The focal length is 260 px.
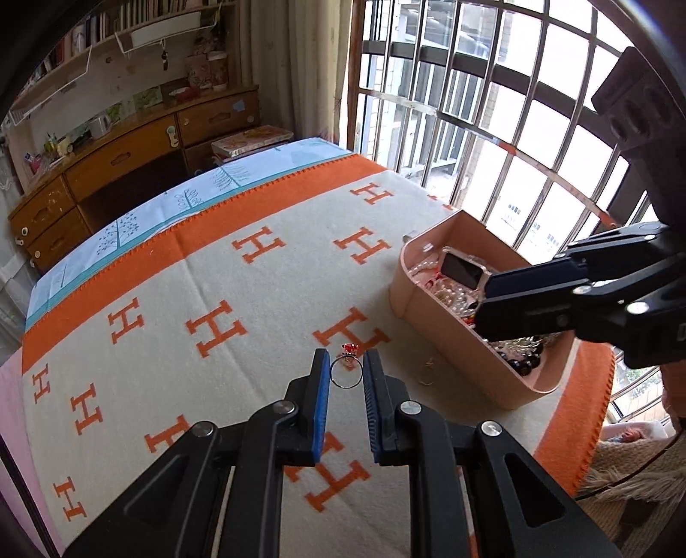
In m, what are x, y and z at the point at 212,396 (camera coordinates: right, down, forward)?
(-0.099, 0.081, 0.175)

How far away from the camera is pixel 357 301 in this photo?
237mm

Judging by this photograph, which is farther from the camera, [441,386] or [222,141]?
[222,141]

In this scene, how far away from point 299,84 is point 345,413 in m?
0.844

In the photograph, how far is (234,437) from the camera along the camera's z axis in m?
0.067

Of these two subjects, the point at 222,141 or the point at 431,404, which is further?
the point at 222,141

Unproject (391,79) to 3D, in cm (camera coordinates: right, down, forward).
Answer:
(16.3, -69.0, 64.2)

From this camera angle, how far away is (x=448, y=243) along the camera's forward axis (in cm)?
28.4

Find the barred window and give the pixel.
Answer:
[492, 107]

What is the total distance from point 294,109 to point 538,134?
2.548 ft

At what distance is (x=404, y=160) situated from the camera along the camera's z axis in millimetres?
805

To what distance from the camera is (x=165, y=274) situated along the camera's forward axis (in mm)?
245

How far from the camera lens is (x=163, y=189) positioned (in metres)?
0.862

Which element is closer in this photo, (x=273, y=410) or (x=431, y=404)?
(x=273, y=410)

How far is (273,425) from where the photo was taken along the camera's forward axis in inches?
2.69

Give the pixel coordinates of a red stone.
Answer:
(349, 349)

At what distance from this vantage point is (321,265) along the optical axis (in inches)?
10.28

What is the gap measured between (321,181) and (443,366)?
0.298 m

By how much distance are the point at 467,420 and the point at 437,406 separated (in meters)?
0.030
